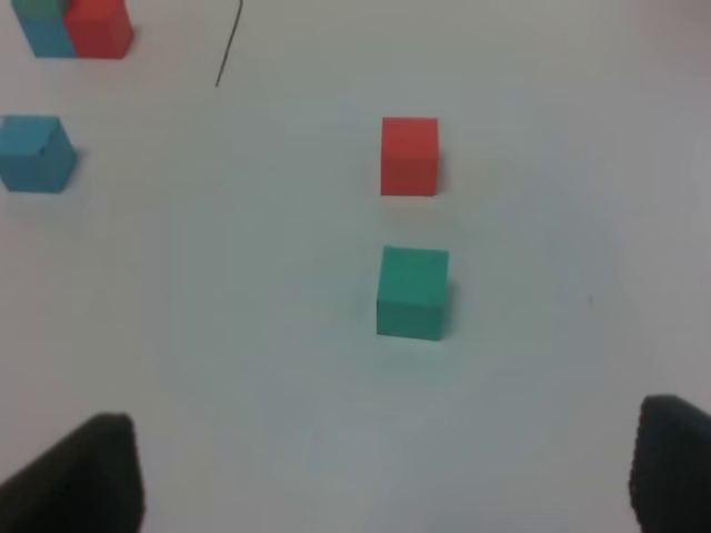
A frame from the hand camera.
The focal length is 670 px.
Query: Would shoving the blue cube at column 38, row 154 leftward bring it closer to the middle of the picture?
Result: no
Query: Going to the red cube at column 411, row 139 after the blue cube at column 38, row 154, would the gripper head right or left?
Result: right
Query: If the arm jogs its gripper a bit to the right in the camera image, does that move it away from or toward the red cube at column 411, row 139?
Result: toward
